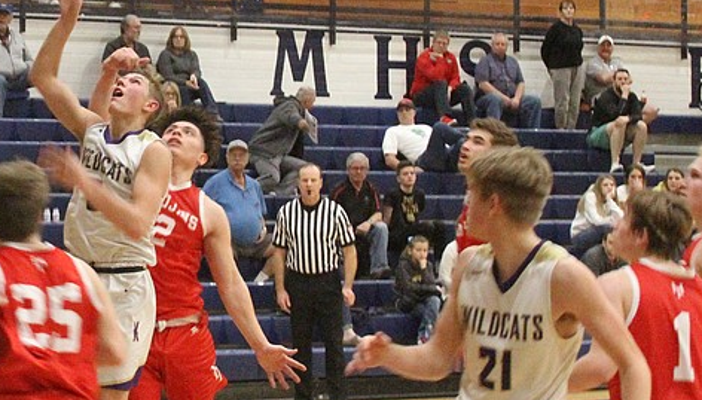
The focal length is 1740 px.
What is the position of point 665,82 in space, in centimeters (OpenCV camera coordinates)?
(360, -136, 2060)

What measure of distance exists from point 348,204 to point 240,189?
69.0 inches

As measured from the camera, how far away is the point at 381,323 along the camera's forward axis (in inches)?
576

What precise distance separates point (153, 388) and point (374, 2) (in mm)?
12355

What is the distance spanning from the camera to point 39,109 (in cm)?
1640

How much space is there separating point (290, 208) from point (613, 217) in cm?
429

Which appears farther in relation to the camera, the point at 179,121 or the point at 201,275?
the point at 201,275

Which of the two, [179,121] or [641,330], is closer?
[641,330]

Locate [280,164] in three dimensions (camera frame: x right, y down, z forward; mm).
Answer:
(-631, -319, 15609)

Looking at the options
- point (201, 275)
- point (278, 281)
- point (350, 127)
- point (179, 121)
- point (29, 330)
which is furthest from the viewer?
point (350, 127)

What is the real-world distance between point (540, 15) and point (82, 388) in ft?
50.5

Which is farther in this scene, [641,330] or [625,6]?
[625,6]

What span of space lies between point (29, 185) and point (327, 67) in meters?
13.8

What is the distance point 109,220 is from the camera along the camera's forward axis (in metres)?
6.22

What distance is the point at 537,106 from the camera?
18708 mm

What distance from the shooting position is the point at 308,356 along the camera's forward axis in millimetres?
12759

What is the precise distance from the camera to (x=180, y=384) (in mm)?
6824

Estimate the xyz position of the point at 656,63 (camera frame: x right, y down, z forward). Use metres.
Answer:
(3.49, -1.58, 20.55)

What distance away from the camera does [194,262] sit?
706cm

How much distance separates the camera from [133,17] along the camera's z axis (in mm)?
16642

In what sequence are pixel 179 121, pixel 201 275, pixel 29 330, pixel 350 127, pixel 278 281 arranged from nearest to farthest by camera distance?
1. pixel 29 330
2. pixel 179 121
3. pixel 278 281
4. pixel 201 275
5. pixel 350 127

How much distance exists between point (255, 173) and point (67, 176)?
993 cm

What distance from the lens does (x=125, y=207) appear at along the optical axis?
5968 mm
